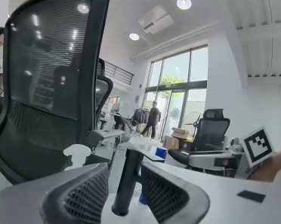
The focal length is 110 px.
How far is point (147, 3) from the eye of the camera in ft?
11.751

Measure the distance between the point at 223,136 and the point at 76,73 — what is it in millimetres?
1655

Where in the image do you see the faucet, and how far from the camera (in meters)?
(124, 178), 0.236 meters

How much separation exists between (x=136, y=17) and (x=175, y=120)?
4.951 m

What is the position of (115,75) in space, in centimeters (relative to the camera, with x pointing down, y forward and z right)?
(-206.5, 615.5, -140.7)

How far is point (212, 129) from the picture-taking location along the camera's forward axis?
1.481 meters

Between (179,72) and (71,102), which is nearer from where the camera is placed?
(71,102)

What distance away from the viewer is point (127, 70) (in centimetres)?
659.1

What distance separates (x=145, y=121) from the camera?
5.603m

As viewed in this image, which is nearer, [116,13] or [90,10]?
[90,10]

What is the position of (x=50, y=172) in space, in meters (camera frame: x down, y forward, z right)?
(0.162, 0.222, -0.227)

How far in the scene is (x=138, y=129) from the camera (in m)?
6.082

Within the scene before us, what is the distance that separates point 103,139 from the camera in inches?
10.25

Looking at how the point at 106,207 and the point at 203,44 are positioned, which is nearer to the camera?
the point at 106,207

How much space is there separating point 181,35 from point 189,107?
3081 millimetres

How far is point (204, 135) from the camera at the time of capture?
5.122ft

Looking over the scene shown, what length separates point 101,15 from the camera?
0.581 feet

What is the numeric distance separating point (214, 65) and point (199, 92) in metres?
1.117
